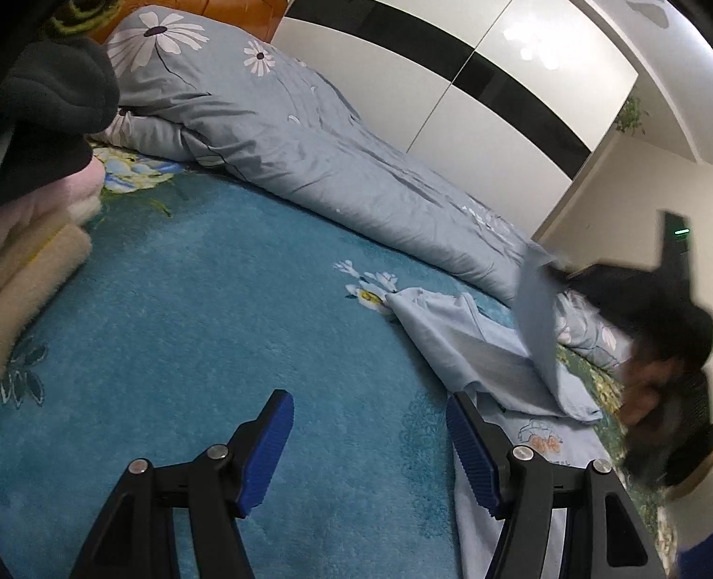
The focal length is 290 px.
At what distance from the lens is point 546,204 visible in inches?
63.70

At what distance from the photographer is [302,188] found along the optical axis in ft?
1.286

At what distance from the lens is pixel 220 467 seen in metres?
0.063

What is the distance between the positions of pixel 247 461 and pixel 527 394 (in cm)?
33.3

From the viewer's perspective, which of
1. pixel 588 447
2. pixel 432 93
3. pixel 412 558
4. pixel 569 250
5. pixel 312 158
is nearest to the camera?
pixel 412 558

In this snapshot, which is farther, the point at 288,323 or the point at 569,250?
the point at 569,250

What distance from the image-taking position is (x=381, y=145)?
3.721 ft

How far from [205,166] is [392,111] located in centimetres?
141.3

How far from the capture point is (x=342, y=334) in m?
0.257

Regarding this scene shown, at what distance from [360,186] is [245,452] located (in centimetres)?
45.4

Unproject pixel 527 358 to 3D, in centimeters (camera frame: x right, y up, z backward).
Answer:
(25.2, -9.7, -36.5)

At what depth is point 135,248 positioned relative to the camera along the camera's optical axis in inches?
8.28

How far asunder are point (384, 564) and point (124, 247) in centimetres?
31.8

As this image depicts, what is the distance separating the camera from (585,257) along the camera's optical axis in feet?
7.508

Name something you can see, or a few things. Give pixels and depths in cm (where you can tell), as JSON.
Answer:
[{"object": "rolled blue-grey flowered duvet", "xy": [277, 125], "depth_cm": 42.3}, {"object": "black band", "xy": [456, 79]}, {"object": "pale blue garment", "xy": [462, 343]}, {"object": "teal bed cover", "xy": [196, 292], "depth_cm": 21.3}]

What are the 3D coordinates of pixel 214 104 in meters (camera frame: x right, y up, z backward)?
(-0.226, 0.300, -0.355)

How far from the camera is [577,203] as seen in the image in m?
2.599

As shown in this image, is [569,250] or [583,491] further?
[569,250]
